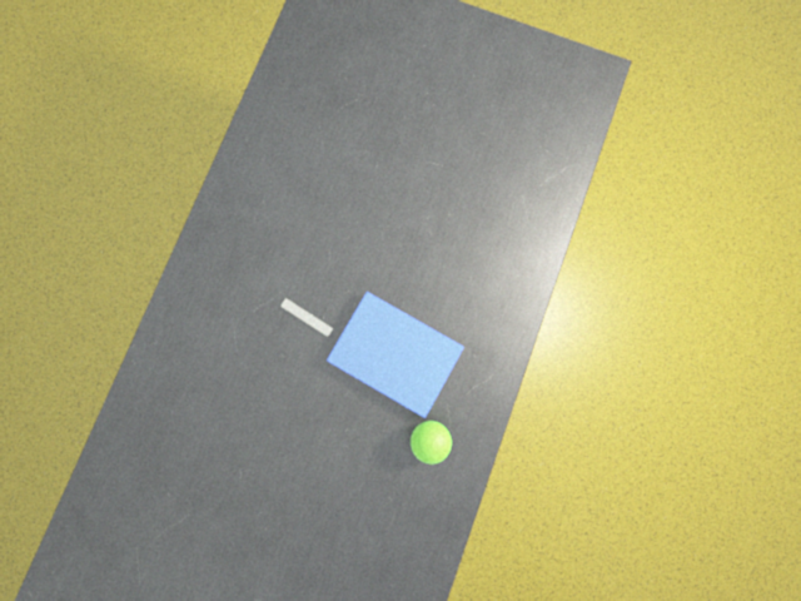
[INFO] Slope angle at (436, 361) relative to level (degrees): 0
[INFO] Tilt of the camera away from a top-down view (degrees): 6
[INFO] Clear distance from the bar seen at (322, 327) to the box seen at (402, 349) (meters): 0.019
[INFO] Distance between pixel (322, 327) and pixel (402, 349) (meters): 0.128
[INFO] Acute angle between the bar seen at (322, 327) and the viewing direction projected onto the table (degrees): 59
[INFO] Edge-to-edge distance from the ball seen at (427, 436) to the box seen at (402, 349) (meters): 0.006
